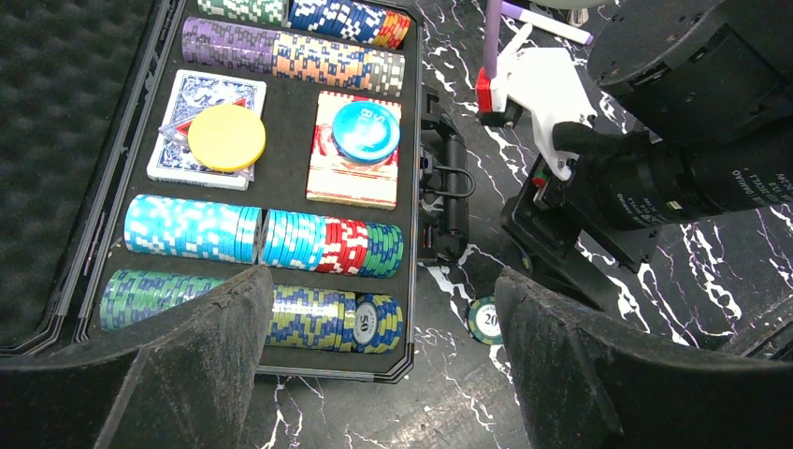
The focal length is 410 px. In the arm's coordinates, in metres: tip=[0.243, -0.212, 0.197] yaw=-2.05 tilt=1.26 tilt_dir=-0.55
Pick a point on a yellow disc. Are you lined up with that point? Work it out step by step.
Yellow disc: at (226, 137)
Going straight down, the gripper lands at: (346, 322)
Gap right in the image: about -0.087 m
Gap up in the image: about 0.119 m
Image right, in the arm's axes = (cos(yaw), sin(yaw)) = (cos(-2.05), sin(-2.05)) = (-0.461, -0.887)
Image up, in the arm's axes = (-sin(yaw), cos(yaw)) = (0.887, -0.461)
Move = gap right * image right + gap up * image up = -0.087 * (-0.461, -0.887) + 0.119 * (0.887, -0.461) = (0.146, 0.022) m
Target = tip + move = (0.243, -0.212) + (0.146, 0.022) = (0.389, -0.190) m
Distance to move = sqrt(0.146^2 + 0.022^2) = 0.148 m
Lined up (within 0.02 m)? 0.148 >= 0.02, so no
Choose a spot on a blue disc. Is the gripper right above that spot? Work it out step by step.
Blue disc: at (367, 133)
Going straight down, the gripper lands at: (346, 322)
Gap right in the image: about 0.009 m
Gap up in the image: about 0.134 m
Image right, in the arm's axes = (cos(yaw), sin(yaw)) = (cos(-2.05), sin(-2.05)) = (-0.461, -0.887)
Image up, in the arm's axes = (-sin(yaw), cos(yaw)) = (0.887, -0.461)
Move = gap right * image right + gap up * image up = 0.009 * (-0.461, -0.887) + 0.134 * (0.887, -0.461) = (0.115, -0.070) m
Target = tip + move = (0.243, -0.212) + (0.115, -0.070) = (0.358, -0.282) m
Distance to move = sqrt(0.115^2 + (-0.070)^2) = 0.135 m
Lined up (within 0.02 m)? 0.135 >= 0.02, so no
